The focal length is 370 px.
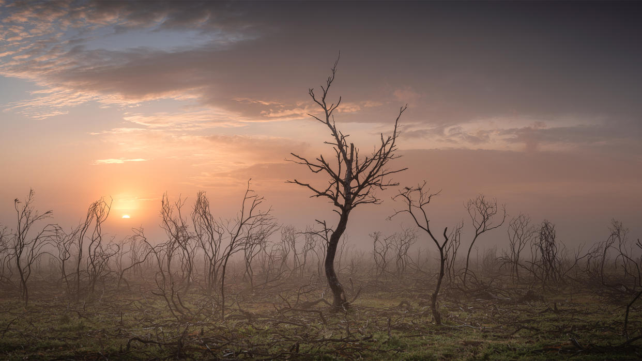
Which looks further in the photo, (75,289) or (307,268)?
(307,268)

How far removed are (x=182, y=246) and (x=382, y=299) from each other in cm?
969

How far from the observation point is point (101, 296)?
57.0 feet

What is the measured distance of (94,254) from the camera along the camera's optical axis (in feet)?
58.3

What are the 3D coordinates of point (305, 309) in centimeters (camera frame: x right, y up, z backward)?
(-61, -501, -1445)

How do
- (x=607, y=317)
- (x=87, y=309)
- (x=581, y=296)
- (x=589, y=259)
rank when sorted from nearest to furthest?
(x=607, y=317), (x=87, y=309), (x=581, y=296), (x=589, y=259)

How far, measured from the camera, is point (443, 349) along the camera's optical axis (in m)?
8.74

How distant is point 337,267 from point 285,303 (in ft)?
83.6

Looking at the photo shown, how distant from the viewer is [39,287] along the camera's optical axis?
69.9 feet

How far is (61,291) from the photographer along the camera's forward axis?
2011 cm

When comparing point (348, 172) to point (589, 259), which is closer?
point (348, 172)

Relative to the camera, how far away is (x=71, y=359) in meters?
7.85

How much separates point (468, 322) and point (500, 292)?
6.86 m

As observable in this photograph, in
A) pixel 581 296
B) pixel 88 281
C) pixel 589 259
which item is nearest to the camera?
pixel 581 296

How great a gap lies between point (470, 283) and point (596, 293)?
699cm

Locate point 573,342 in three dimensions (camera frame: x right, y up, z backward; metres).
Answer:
(5.71, -3.66, -8.42)

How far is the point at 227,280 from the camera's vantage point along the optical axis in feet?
84.8

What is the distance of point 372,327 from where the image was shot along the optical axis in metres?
11.3

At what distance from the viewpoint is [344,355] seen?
27.4 feet

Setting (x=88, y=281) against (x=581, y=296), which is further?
(x=88, y=281)

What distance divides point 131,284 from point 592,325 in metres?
23.3

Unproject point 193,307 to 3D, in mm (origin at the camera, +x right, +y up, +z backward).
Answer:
(-5420, -5387, -15836)

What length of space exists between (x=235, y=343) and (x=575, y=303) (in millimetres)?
14502
